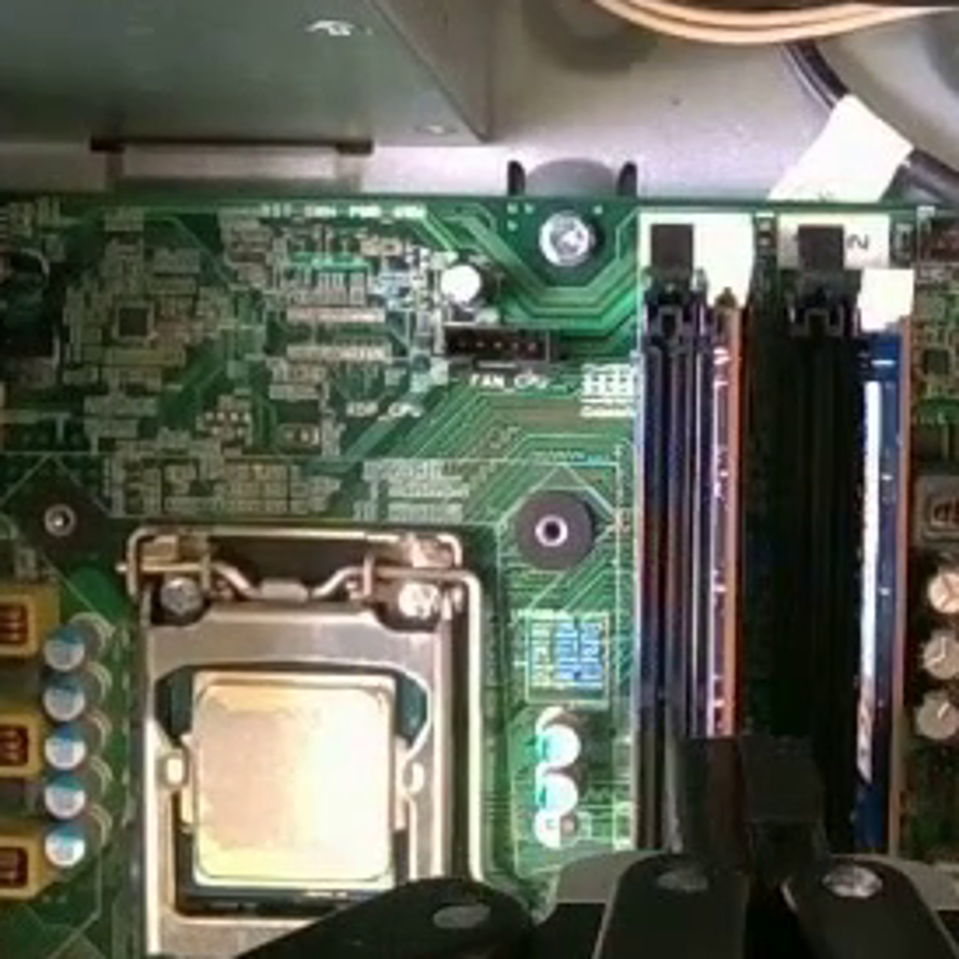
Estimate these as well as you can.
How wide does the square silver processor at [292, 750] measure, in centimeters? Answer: Side to side, the width of the square silver processor at [292, 750] is about 3.1 cm.
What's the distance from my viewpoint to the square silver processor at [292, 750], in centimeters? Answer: The square silver processor at [292, 750] sits 20.5 cm from the camera.
